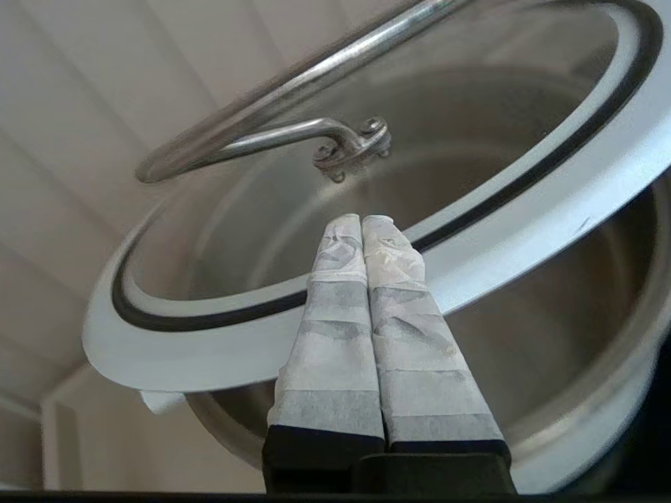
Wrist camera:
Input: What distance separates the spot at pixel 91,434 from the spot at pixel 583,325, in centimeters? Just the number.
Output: 45.3
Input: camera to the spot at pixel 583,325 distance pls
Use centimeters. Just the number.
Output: 30.2
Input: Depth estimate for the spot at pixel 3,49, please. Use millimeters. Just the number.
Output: 329
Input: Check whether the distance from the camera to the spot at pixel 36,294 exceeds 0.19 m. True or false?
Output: true
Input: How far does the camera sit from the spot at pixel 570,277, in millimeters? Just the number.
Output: 323
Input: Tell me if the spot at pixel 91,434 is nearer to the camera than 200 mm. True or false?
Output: false
